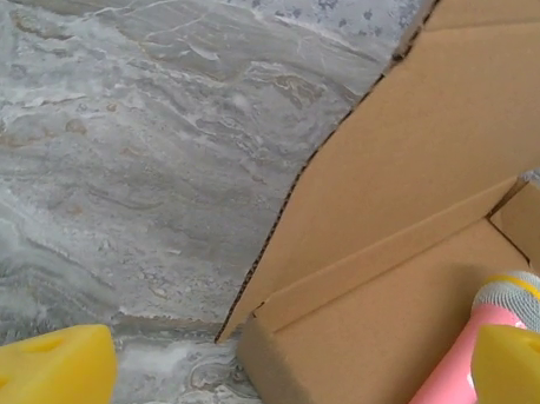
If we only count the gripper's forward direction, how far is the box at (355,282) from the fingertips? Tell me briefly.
About 18.0 centimetres, forward only.
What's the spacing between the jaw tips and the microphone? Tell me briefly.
About 25.9 centimetres from the microphone.
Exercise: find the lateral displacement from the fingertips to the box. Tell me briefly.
Best guess: 4.3 centimetres to the right.
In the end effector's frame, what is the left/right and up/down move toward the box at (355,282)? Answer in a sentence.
It's 4.3 centimetres to the right and 12.4 centimetres down in the gripper's frame.
